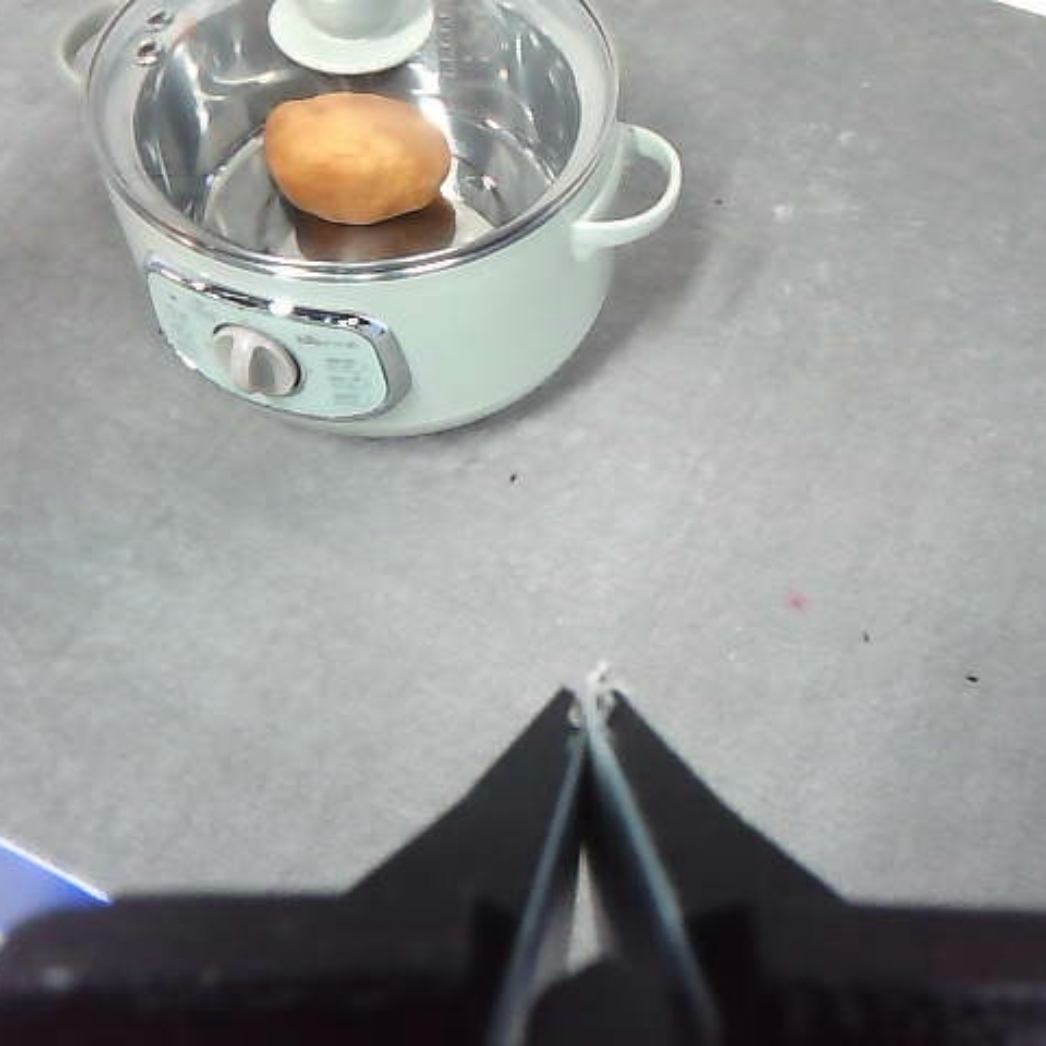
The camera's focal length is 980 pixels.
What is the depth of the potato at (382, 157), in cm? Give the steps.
Real size ≈ 9.0 cm
Opposite edges: (266, 157), (449, 157)
Size in the image = 449 − 266 = 183 px
Distance from the camera = focal length × real size / size in the image = 980 × 9.0 / 183 = 48.2 cm
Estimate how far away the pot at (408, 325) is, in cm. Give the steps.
Real size ≈ 24.0 cm
Opposite edges: (118, 217), (665, 217)
Size in the image = 665 − 118 = 547 px
Distance from the camera = focal length × real size / size in the image = 980 × 24.0 / 547 = 43.0 cm
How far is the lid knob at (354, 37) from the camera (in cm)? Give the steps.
Real size ≈ 7.6 cm
Opposite edges: (273, 37), (428, 37)
Size in the image = 428 − 273 = 155 px
Distance from the camera = focal length × real size / size in the image = 980 × 7.6 / 155 = 48.1 cm
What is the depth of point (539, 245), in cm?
43.0
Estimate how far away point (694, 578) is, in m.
0.493
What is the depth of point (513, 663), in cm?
46.7
